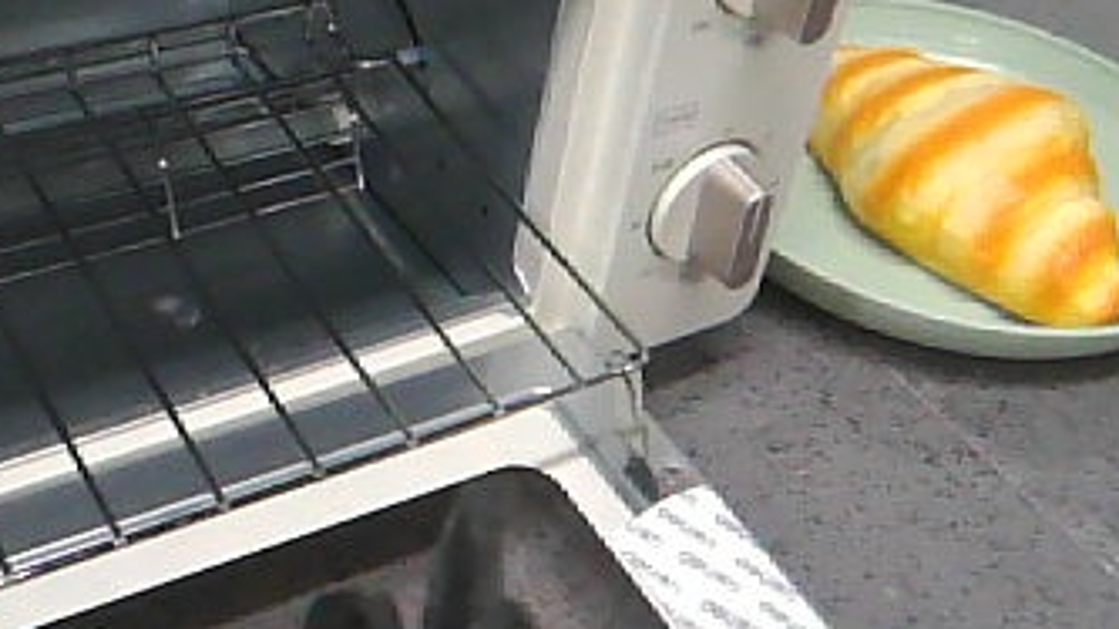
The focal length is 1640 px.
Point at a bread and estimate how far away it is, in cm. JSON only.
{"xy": [959, 163], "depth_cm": 52.6}
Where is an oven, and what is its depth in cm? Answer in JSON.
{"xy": [35, 116], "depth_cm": 51.2}
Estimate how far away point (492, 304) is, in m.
0.45
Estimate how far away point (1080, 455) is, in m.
0.49
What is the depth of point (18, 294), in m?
0.46
